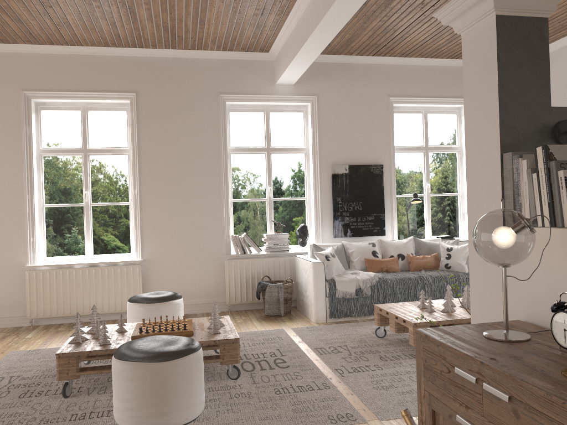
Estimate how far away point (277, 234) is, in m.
6.045
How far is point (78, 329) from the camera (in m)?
3.385
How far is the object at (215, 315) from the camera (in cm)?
373.8
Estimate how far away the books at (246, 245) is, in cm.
598.8
